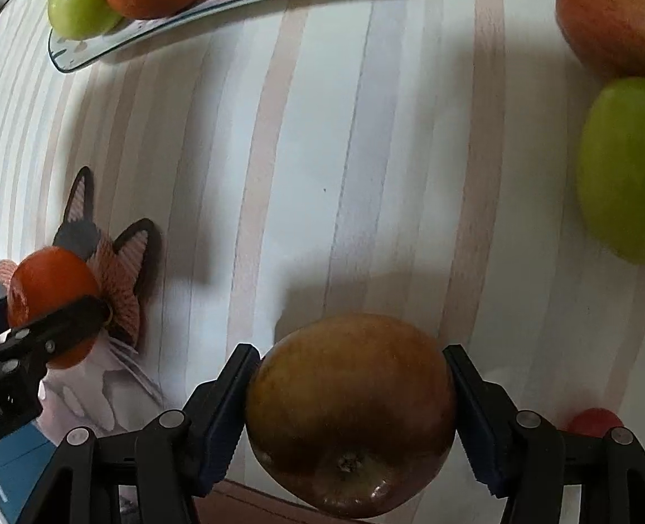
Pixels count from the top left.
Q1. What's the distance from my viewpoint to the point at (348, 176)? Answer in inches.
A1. 4.9 inches.

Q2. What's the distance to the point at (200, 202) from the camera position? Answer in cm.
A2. 14.2 centimeters.

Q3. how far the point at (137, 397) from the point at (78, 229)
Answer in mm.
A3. 103 millimeters.

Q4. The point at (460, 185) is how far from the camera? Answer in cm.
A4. 11.5 centimeters.

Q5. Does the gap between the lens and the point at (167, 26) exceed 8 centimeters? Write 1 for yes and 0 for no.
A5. 1

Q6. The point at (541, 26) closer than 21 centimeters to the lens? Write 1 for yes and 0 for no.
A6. 1

